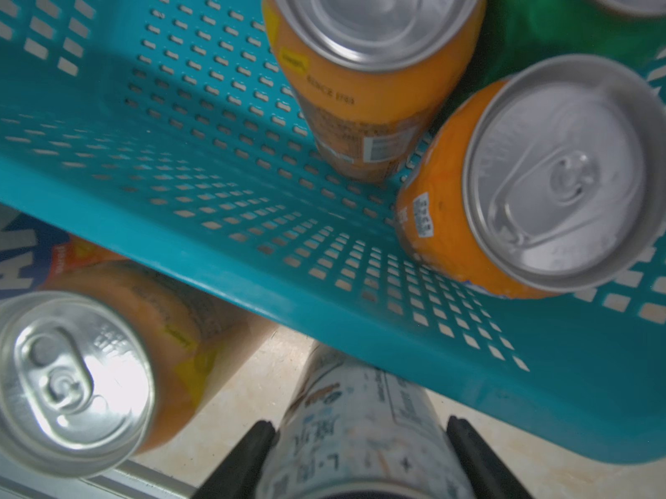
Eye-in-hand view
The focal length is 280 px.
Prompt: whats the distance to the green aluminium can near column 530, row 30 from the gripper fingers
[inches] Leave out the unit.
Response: 4.7

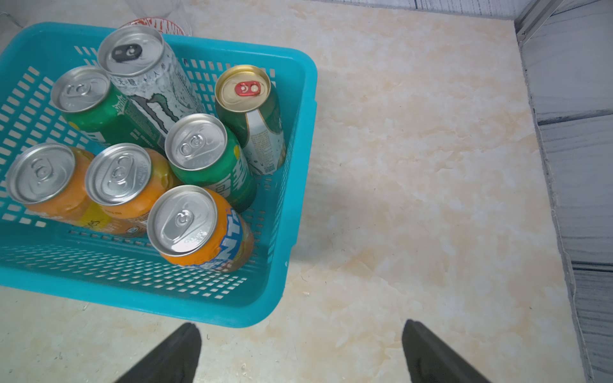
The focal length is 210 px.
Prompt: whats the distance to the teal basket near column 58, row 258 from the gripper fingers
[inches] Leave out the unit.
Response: 10.6

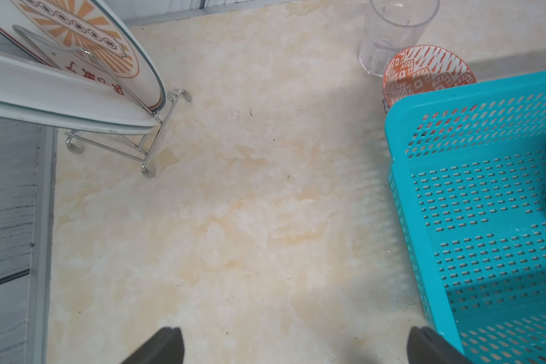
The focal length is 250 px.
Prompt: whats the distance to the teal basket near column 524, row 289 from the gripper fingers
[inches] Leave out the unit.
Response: 13.8

